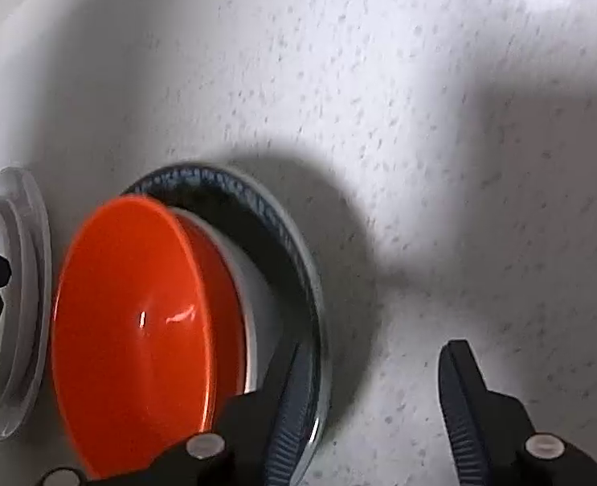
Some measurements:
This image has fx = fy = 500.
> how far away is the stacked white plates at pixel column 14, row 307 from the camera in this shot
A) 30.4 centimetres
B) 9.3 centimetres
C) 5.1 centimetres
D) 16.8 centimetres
A
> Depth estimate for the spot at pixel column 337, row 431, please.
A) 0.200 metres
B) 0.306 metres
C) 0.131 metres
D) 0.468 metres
A
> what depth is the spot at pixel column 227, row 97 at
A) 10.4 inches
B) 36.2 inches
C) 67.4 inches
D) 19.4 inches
A
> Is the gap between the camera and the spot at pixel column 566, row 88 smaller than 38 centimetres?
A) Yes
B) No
A
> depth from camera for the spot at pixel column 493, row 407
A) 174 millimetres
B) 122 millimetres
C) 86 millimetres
C
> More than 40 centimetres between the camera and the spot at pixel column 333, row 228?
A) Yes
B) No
B
